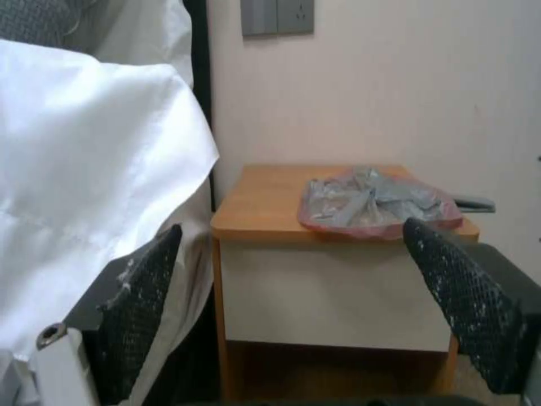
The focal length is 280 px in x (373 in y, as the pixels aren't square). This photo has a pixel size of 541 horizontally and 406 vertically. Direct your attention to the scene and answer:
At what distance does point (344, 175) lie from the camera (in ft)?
1.997

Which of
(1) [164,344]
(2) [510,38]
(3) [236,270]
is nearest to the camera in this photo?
(1) [164,344]

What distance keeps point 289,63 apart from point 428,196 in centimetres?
39.7

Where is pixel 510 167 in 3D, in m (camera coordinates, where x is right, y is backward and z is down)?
(0.614, -0.693, -0.072)

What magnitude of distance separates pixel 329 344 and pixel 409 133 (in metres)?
0.457

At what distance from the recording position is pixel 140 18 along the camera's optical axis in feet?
1.655

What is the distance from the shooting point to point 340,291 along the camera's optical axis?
44.3 cm

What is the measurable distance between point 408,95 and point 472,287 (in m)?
0.681

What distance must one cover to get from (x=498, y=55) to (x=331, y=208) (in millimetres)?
536

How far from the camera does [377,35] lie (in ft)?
2.097

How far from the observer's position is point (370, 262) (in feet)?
1.396

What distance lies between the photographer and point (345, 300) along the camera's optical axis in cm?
44.7

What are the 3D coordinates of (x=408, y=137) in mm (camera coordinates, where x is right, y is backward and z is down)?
(351, -693, -128)

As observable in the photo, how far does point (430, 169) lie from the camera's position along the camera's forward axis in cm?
70.8

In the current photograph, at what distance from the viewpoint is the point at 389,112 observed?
680 millimetres

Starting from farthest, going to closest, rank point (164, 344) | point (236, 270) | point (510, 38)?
point (510, 38), point (236, 270), point (164, 344)

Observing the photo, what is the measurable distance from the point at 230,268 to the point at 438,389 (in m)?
0.406

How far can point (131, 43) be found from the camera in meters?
0.493

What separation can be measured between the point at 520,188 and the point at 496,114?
0.170 metres

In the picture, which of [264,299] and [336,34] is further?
[336,34]

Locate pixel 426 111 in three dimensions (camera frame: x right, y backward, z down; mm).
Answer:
(387, -674, -173)

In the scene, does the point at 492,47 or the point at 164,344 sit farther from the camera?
the point at 492,47

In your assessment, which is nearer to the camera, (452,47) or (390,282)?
(390,282)
